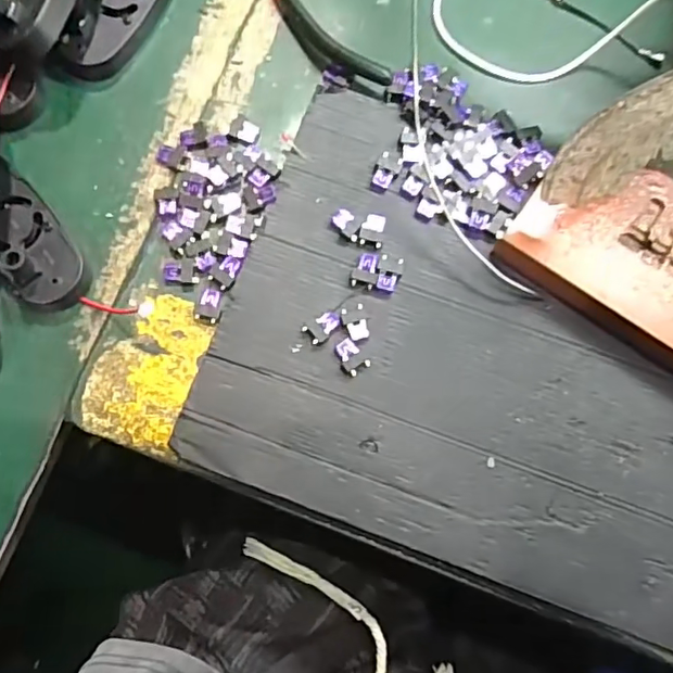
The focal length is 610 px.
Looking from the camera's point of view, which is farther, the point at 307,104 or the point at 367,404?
the point at 307,104

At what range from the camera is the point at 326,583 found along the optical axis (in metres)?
0.41

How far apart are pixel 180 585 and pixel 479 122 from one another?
0.38 m

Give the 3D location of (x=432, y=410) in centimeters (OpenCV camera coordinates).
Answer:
(5.6, 4.5, 36.4)

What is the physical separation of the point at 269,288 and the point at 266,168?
0.08 m

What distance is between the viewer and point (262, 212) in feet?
1.27

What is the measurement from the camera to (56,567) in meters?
1.04

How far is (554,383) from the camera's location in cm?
37.3

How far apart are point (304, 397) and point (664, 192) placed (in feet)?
0.81

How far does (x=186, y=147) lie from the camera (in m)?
0.40

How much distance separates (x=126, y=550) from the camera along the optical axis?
42.87 inches

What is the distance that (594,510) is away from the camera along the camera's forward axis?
0.35 meters

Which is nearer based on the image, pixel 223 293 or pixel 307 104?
pixel 223 293

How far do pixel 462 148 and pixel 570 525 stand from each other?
23.7 cm

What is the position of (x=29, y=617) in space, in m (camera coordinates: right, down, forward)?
(-0.542, 0.496, 0.994)

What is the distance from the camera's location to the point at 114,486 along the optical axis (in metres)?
1.11

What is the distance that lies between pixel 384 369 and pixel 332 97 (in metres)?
0.18

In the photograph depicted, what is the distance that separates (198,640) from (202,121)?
351 mm

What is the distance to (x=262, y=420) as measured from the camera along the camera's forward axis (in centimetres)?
35.3

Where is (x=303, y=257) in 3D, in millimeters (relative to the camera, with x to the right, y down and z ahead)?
(-21, -48, 381)
